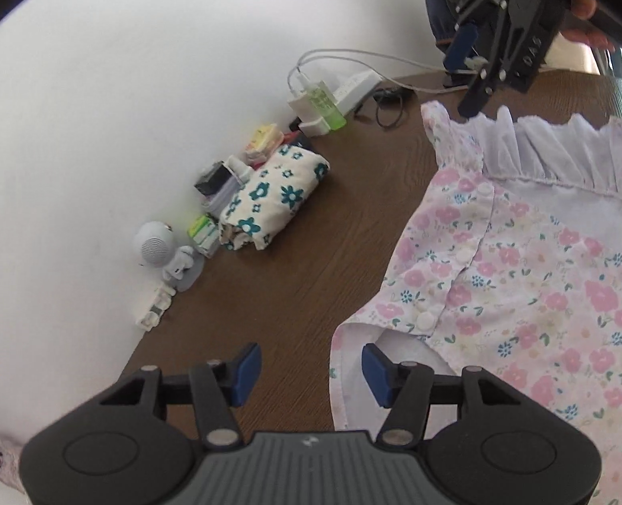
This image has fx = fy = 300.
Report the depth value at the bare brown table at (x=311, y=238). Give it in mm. Roughly 361 mm from the viewpoint.
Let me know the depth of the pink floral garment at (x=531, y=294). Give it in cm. Around 16.2 cm.
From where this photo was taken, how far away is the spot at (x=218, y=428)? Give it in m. 0.060 m.
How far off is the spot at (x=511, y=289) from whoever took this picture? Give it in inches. 6.9 in, roughly.
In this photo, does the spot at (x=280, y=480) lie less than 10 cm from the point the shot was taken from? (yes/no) Yes
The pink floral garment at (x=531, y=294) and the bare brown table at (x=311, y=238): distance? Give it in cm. About 25.3 cm, straight-line.
